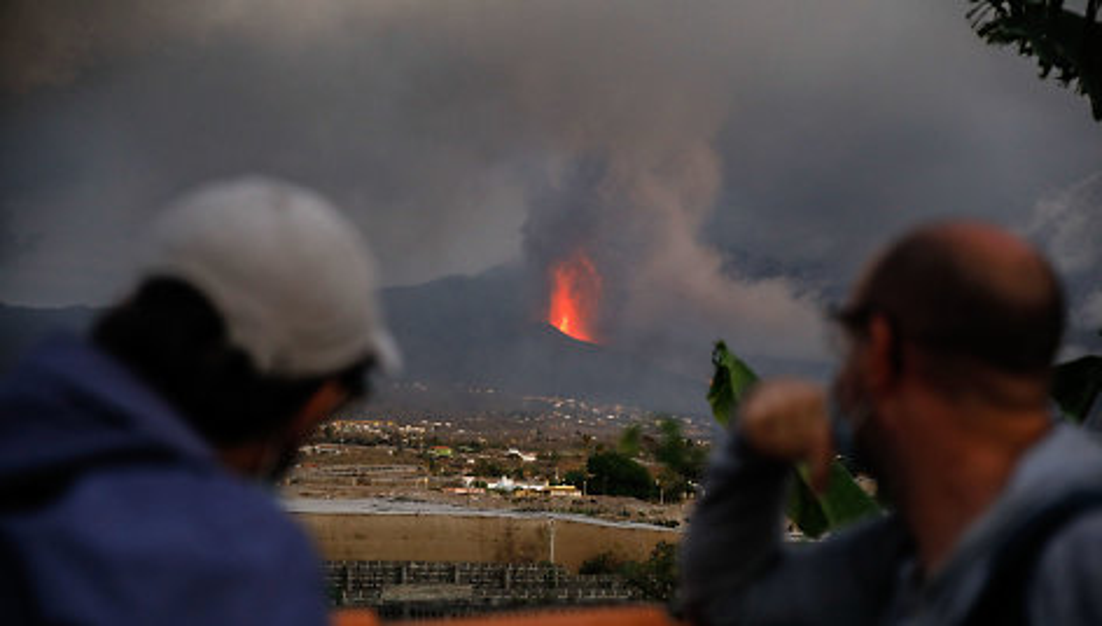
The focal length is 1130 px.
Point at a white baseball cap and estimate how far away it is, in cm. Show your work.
Position in the image: (276, 274)
Endpoints: (173, 204), (398, 360)
Apparent span = √((398 - 173)² + (360 - 204)²) = 274 px
Real span ≈ 23.0 cm
Distance = focal length × real span / apparent span = 1130 × 23.0 / 274 = 94.9 cm
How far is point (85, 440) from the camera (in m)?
0.842
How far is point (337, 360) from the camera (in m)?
0.995
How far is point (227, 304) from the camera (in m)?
0.937
